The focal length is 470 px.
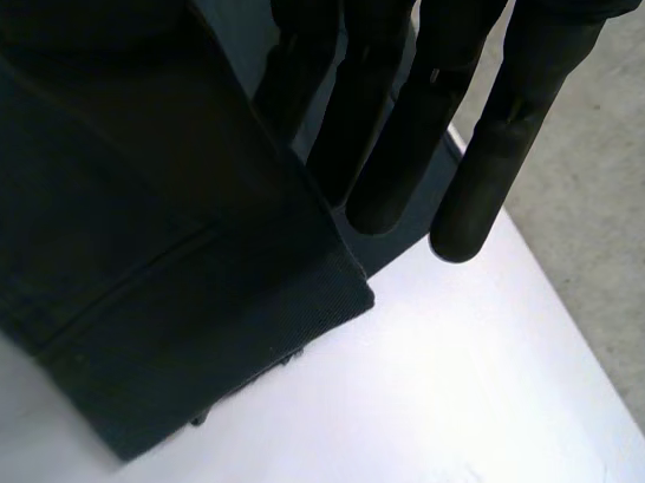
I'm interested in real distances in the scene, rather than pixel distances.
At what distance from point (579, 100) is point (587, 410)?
0.331 meters

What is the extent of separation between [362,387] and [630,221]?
442mm

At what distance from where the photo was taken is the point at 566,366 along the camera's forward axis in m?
0.472

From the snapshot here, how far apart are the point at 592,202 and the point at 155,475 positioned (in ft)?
1.794

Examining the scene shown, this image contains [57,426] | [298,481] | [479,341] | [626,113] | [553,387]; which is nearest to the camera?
[57,426]

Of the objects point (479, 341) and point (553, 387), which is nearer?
point (479, 341)

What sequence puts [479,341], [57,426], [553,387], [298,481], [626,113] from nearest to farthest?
[57,426], [298,481], [479,341], [553,387], [626,113]

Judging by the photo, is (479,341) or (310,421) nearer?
(310,421)

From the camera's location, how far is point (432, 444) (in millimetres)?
255

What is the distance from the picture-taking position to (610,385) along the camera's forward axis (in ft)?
1.833

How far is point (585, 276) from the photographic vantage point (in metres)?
0.558

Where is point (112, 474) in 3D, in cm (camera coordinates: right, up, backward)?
(-6.4, -7.2, -13.9)

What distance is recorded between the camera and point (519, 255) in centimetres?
53.9

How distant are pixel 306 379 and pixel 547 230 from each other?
0.461m

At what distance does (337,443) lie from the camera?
0.681 feet

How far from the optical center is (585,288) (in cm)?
56.1

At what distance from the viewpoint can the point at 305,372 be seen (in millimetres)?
214

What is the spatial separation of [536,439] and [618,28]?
0.423 meters

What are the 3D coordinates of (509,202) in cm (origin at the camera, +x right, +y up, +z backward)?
(23.4, 4.8, -58.6)

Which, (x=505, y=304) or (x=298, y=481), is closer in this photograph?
(x=298, y=481)

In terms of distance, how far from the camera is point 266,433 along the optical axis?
0.605 feet

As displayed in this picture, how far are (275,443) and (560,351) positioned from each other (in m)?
0.402

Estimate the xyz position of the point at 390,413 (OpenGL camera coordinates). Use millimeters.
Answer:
(35, -90, -242)
